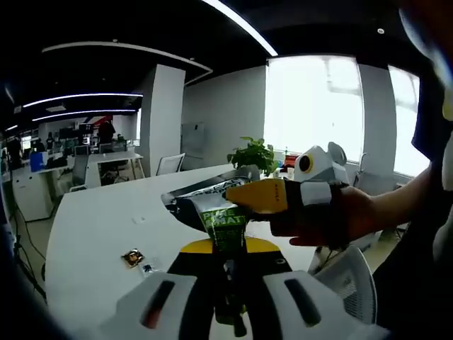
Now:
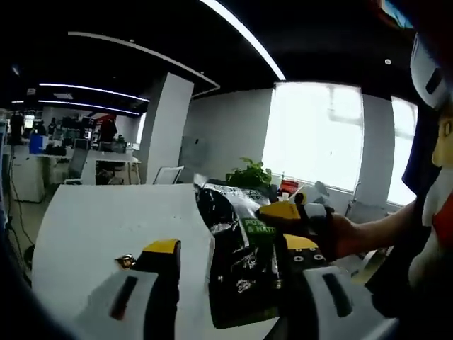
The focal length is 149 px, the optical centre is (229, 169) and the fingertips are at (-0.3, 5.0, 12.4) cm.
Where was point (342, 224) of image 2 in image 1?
[355, 197]
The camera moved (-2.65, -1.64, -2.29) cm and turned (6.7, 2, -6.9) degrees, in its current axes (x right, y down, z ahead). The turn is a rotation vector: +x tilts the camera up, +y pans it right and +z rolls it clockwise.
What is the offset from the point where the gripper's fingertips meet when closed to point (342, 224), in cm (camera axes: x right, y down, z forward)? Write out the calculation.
Same point in image 1: (355, 197)
Lens distortion: too large to triangulate
Estimated depth ≈ 17.4 cm
Right of the camera ≈ 18.2 cm
Down from the camera ≈ 8.8 cm
From the fingertips = (right, down, depth) - fingertips = (18.2, 8.8, 17.4) - (-0.3, 5.0, 12.4) = (18.5, 3.8, 5.0) cm
Between the fingers? no
